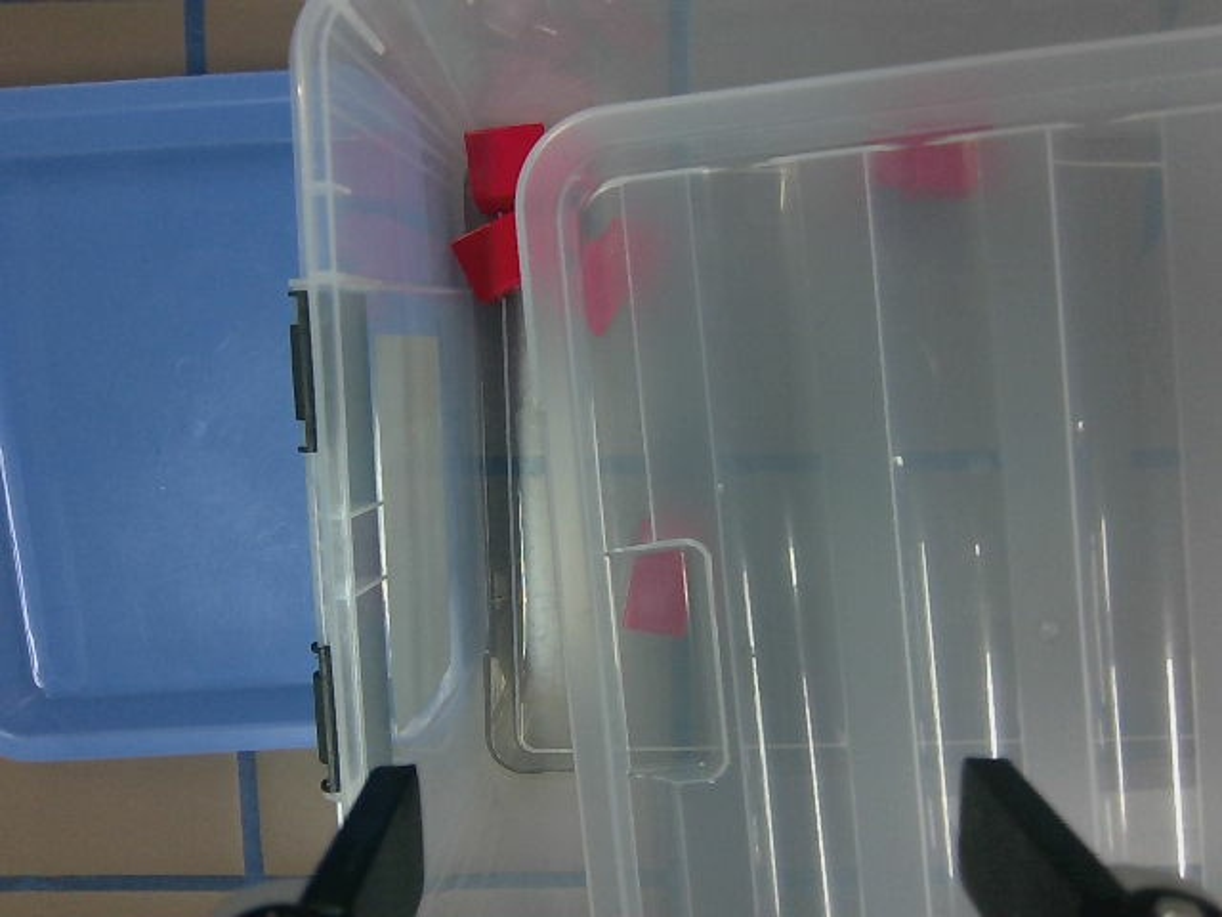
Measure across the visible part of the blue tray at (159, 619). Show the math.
Actual size ≈ 33.8 cm
Edge pixels: (156, 81), (156, 753)
Size in pixels = 753 - 81 = 672 px
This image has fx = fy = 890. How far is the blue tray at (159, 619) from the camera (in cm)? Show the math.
Distance from the camera = focal length * actual size / size in pixels = 890 * 33.8 / 672 = 44.8 cm
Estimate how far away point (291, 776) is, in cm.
48.6
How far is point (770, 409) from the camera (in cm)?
45.7
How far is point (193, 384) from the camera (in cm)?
45.3
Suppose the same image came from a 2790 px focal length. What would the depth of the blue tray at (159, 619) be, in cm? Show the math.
Distance from the camera = focal length * actual size / size in pixels = 2790 * 33.8 / 672 = 140.3 cm
